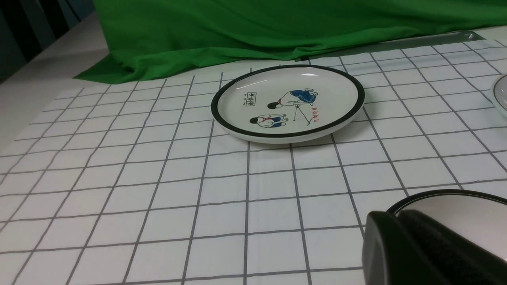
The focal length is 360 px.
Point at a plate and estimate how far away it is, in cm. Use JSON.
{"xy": [287, 104], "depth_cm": 46.3}
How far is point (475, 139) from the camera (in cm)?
36.6
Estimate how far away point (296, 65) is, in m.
0.518
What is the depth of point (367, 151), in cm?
37.3
